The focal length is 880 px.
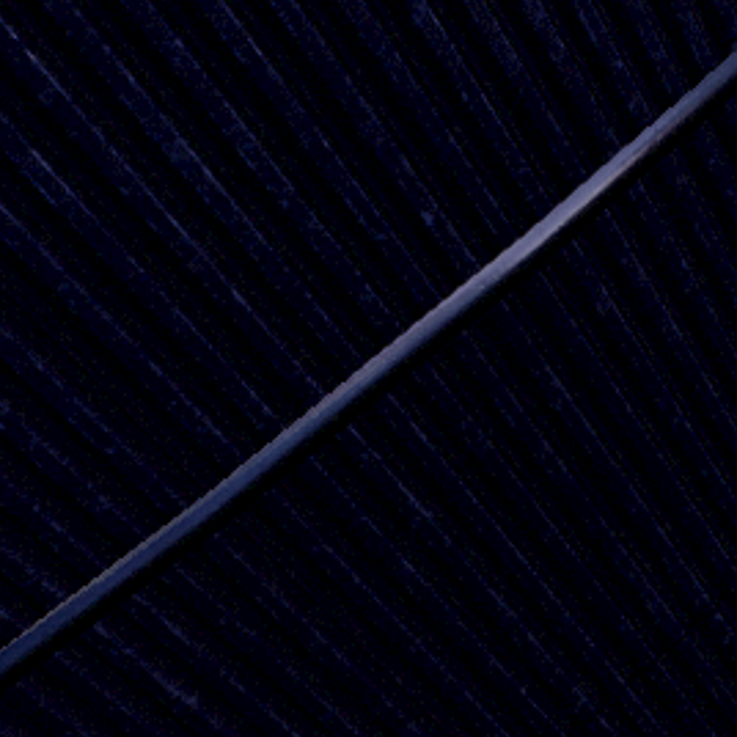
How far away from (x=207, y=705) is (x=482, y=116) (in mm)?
2431

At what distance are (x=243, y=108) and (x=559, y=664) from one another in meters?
2.42

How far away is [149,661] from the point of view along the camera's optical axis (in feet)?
11.2

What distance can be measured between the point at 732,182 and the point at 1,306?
2.72m

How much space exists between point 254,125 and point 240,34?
0.26 m

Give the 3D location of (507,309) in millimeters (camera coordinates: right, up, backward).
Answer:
(540, 209, -3374)

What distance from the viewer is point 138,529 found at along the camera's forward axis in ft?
10.8

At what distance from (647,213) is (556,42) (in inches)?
27.1

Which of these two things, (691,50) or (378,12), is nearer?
(378,12)

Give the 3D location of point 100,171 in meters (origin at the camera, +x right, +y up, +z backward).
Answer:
(-0.78, 0.56, -3.11)

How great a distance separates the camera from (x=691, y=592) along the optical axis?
3676mm

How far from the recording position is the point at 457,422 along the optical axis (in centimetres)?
339

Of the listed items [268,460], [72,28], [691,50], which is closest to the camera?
[72,28]

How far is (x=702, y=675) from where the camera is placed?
3.75 m

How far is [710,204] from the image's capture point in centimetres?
359

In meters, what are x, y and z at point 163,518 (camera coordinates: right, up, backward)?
(-0.70, -0.55, -3.29)

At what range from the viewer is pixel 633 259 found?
3.49 m

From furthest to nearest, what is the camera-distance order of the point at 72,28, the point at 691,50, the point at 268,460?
the point at 691,50 > the point at 268,460 > the point at 72,28

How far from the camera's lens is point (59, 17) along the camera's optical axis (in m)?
3.05

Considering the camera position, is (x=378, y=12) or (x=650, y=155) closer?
(x=378, y=12)

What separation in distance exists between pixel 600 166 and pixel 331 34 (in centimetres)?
105

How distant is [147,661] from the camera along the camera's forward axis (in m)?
3.41
